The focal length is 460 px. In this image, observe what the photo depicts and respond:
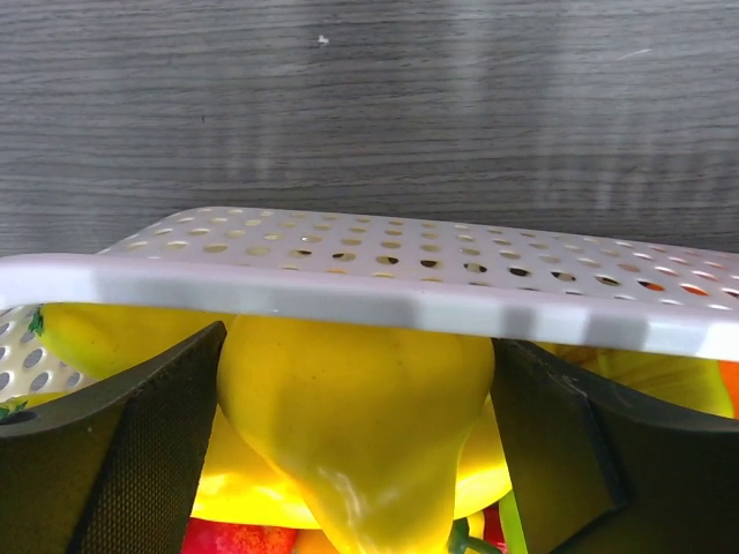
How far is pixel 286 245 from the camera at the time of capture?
0.12 m

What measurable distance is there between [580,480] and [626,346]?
0.03 metres

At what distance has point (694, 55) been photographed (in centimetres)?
13.5

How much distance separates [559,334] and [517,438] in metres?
0.05

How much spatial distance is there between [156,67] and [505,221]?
0.13 metres

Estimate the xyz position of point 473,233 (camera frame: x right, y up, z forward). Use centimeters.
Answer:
(3.5, 1.5, 15.1)

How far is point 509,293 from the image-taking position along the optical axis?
86mm

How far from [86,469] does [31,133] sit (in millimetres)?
148

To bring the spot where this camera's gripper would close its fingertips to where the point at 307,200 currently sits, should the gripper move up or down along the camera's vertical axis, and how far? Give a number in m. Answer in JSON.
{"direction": "up", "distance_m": 0.048}

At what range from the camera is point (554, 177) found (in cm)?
15.9

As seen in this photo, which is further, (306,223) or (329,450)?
(306,223)

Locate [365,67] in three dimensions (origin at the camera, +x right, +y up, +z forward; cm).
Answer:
(-0.2, 6.8, 14.4)

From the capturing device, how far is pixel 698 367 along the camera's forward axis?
0.339 ft

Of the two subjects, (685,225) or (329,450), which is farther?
(685,225)

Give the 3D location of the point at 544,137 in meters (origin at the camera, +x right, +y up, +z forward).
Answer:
(0.058, 0.048, 0.152)

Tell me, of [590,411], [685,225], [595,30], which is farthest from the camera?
[685,225]

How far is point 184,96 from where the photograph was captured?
0.15 metres

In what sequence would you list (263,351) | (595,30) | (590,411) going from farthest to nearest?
(595,30) > (263,351) > (590,411)

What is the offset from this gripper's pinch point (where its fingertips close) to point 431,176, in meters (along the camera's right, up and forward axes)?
(0.025, 0.055, 0.012)

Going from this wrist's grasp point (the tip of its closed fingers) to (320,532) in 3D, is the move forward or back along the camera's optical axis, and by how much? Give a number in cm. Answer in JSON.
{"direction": "forward", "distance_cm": 6.1}

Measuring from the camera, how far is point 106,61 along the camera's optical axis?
0.15 m

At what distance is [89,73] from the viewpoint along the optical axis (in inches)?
6.00

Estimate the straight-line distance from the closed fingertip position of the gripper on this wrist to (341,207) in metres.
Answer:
0.05

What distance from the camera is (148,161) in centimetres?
16.7

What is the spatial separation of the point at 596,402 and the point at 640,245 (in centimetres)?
9.4

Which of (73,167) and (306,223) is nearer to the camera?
(306,223)

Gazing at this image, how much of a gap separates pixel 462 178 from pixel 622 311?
9.0 centimetres
